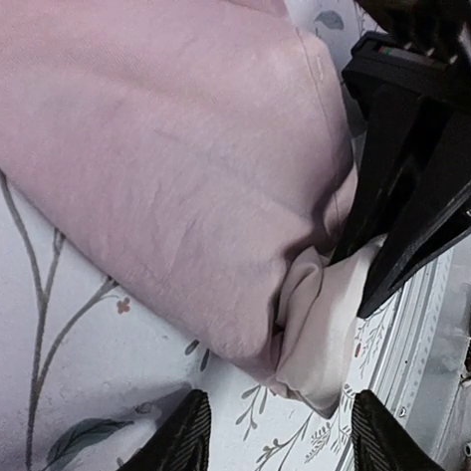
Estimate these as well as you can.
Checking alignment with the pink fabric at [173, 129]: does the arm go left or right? Left
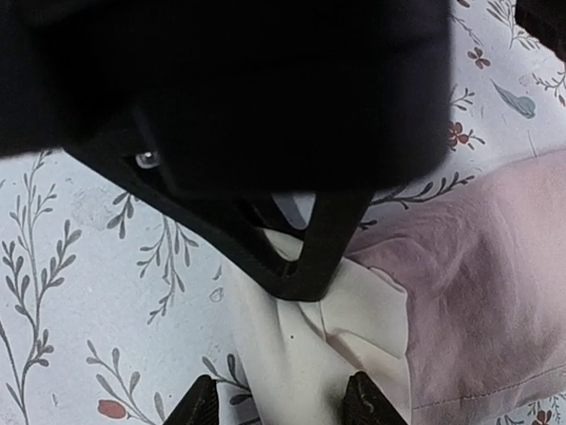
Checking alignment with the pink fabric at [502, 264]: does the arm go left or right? Right
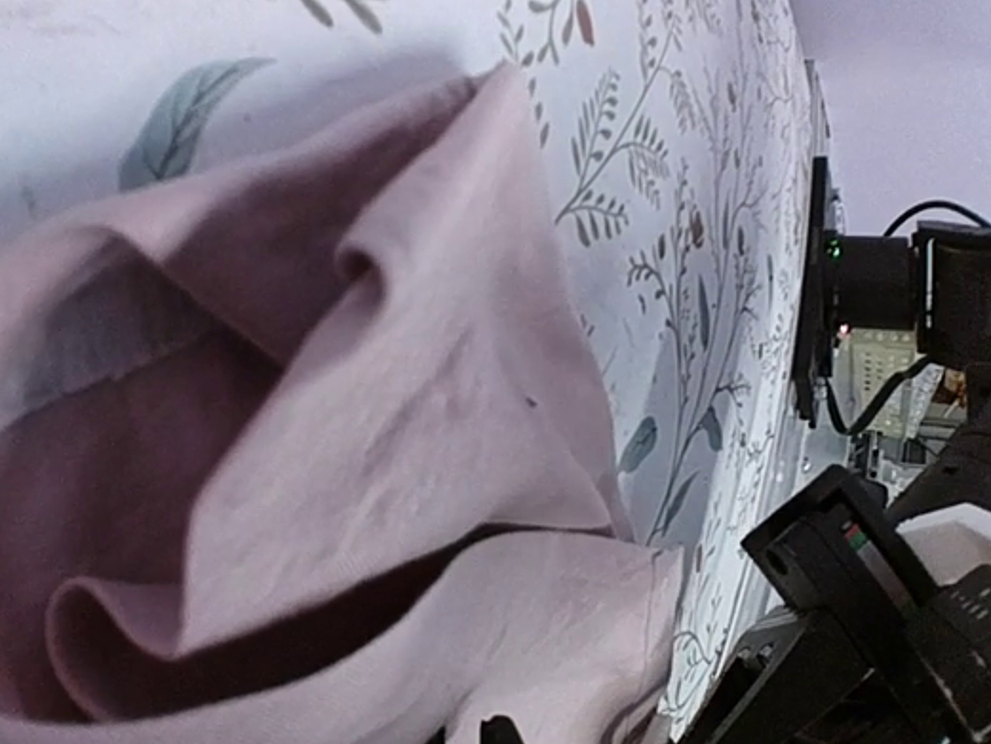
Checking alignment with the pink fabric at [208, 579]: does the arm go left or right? Left
